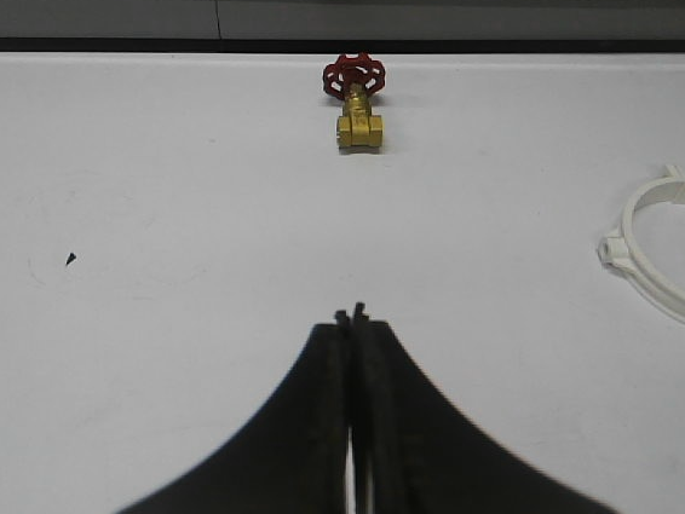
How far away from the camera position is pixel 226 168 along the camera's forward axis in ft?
1.456

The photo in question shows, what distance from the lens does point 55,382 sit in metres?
0.338

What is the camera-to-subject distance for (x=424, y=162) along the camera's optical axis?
0.458m

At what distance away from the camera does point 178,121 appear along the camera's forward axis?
1.550 feet

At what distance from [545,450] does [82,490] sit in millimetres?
239

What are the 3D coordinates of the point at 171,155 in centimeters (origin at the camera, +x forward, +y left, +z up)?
(45.0, 13.0, 7.7)

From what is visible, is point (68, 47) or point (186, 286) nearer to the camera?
point (186, 286)

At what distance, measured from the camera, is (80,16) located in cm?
50.1

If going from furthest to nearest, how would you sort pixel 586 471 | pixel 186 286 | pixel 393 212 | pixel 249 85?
pixel 249 85 → pixel 393 212 → pixel 186 286 → pixel 586 471

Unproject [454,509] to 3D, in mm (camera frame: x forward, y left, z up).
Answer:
(62, -11, -26)

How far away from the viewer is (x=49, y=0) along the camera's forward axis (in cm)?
48.6

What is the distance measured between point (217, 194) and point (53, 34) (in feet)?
0.775

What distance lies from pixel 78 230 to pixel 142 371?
12.0 cm

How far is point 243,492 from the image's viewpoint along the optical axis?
65mm

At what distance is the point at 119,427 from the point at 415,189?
0.251 m

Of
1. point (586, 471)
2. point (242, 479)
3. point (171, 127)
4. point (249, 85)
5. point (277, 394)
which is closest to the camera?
point (242, 479)

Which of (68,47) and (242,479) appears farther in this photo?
(68,47)

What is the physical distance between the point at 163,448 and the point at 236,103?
0.935 feet

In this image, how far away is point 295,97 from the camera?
498 millimetres

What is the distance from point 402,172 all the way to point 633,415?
0.223 meters

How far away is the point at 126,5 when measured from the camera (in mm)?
494

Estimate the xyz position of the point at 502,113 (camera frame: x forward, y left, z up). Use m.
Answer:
(0.498, -0.136, 0.122)

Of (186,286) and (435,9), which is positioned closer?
(186,286)
